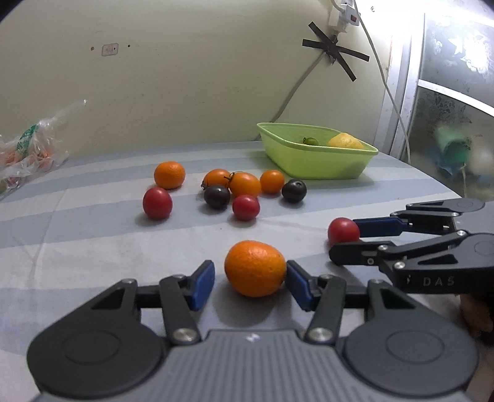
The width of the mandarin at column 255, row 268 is 3.8 centimetres.
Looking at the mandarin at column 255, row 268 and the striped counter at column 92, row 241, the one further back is the striped counter.
